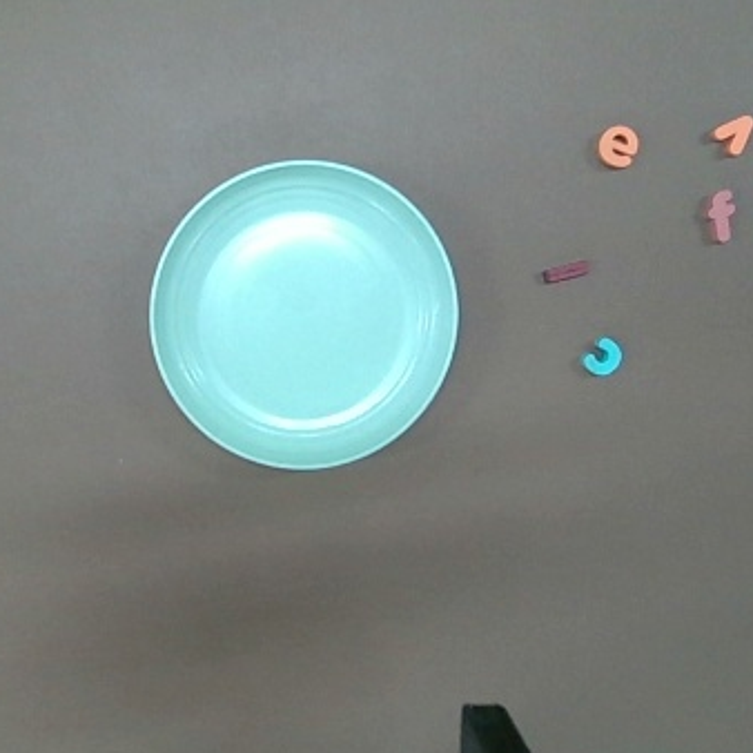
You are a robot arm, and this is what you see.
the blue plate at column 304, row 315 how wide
approximately 19.8cm
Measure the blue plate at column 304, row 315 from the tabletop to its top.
approximately 2.1cm
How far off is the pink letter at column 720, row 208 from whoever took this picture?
approximately 56.2cm
